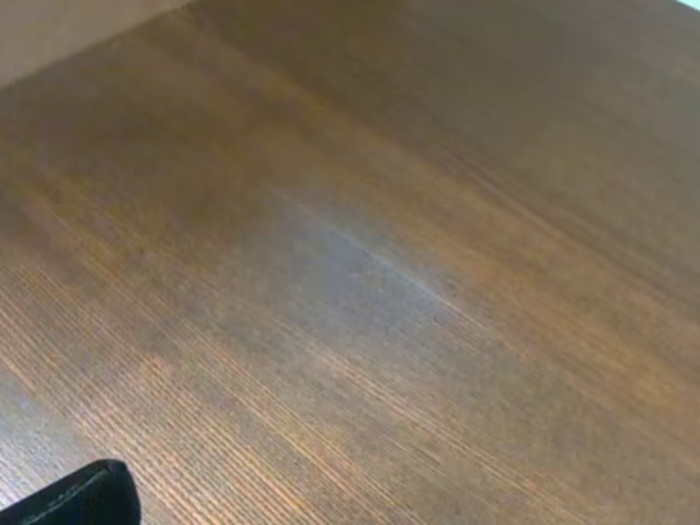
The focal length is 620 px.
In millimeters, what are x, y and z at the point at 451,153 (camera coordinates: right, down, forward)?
(80, -84, 470)

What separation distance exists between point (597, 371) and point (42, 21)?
467 mm

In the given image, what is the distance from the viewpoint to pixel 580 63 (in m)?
0.557

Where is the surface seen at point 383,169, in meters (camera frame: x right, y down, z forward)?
(0.027, -0.069, 0.456)

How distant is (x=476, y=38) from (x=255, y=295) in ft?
1.133

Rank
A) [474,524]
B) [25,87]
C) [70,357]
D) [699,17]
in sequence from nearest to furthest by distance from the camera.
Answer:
[474,524] < [70,357] < [25,87] < [699,17]

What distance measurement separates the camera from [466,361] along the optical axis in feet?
1.176

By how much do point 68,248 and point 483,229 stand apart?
10.44 inches

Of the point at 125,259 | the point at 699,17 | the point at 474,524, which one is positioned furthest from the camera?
the point at 699,17

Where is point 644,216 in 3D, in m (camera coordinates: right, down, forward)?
(0.222, -0.035, 0.436)

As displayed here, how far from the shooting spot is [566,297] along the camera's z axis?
0.388 m

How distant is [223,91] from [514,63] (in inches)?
10.09

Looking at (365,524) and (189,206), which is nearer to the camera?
(365,524)

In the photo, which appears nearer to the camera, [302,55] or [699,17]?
[302,55]

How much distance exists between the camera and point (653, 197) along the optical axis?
1.475 ft

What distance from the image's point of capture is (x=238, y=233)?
415 millimetres

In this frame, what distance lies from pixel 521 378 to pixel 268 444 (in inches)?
5.80

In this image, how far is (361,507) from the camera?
0.307m

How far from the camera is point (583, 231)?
42.4 centimetres

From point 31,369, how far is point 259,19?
36.0 centimetres

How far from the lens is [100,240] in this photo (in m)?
0.407

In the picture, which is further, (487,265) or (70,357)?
(487,265)

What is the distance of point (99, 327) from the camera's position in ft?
1.210
